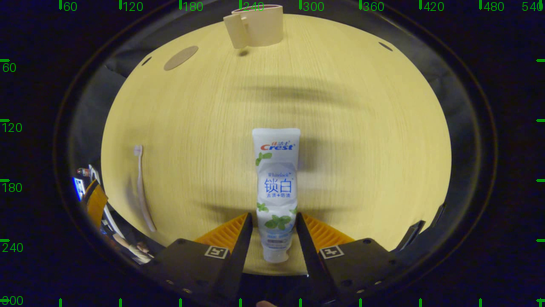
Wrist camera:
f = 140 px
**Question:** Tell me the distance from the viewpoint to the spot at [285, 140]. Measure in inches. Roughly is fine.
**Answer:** 4

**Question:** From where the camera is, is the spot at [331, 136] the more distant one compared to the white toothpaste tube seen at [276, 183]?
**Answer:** yes

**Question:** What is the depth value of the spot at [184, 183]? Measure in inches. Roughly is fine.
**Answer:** 6

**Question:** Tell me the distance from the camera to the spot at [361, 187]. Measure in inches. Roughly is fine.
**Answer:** 5

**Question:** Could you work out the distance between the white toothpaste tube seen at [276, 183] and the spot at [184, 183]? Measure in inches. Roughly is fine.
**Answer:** 5

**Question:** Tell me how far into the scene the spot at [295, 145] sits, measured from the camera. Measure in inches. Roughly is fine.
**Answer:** 4

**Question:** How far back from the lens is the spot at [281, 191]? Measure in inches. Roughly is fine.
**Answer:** 4

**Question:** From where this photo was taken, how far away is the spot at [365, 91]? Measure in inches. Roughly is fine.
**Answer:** 5

